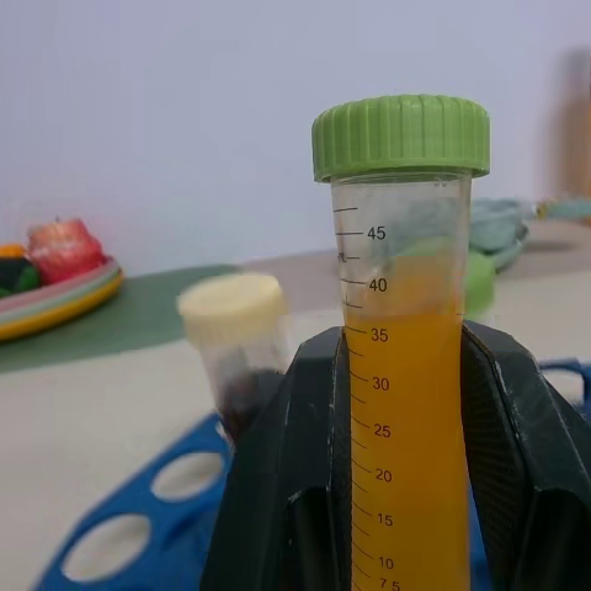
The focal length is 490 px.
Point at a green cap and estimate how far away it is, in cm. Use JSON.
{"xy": [404, 129], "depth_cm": 7.8}
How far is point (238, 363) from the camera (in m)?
0.164
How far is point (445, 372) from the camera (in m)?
0.092
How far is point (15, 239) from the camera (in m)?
0.562
